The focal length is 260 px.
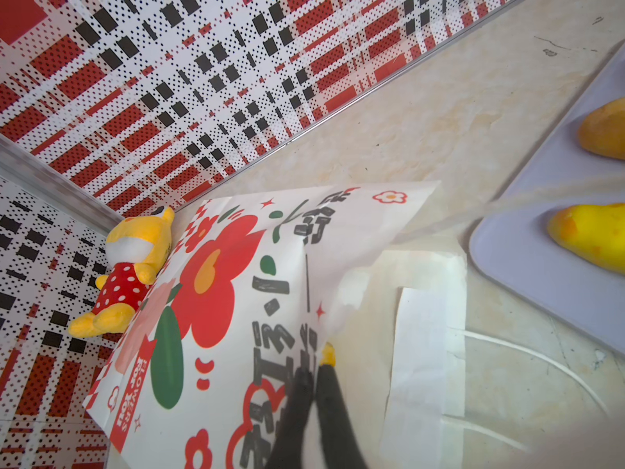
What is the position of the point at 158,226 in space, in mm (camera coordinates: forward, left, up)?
(433, 252, 13)

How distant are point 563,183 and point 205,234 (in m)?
0.347

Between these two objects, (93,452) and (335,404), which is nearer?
(335,404)

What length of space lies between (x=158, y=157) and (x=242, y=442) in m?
0.525

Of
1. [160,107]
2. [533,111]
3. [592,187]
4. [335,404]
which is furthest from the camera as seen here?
[160,107]

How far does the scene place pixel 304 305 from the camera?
110mm

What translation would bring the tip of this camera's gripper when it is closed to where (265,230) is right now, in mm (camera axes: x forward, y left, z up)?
(51, 26, 52)

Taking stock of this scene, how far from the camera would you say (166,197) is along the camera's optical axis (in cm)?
56.7

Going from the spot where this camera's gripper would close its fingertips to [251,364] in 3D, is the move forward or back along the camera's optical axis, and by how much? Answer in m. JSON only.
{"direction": "forward", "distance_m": 0.026}

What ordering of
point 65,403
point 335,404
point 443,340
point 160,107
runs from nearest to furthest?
point 335,404, point 443,340, point 65,403, point 160,107

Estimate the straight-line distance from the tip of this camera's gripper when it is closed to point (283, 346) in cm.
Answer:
2.3

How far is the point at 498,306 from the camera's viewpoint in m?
0.237

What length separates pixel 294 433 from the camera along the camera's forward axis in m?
0.063

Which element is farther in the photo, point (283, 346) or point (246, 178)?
point (246, 178)

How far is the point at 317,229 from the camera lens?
0.122 m

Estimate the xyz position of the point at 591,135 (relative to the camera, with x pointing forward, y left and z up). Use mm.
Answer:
(258, -278, 92)

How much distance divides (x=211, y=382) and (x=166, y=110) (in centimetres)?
47.5

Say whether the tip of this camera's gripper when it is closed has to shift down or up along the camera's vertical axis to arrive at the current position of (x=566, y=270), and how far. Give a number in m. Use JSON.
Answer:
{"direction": "up", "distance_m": 0.021}

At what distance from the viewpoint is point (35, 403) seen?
1.088 feet

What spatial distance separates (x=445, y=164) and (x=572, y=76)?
19.2cm

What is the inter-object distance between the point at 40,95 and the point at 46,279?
257 millimetres

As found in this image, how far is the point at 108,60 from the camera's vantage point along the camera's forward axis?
0.391 meters

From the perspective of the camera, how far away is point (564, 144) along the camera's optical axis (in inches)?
11.29

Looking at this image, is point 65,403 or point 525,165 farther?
point 65,403

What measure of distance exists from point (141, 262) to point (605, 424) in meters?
0.525

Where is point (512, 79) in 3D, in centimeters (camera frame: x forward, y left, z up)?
(36.9, -28.4, 20.5)

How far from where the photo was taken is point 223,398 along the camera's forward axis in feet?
0.411
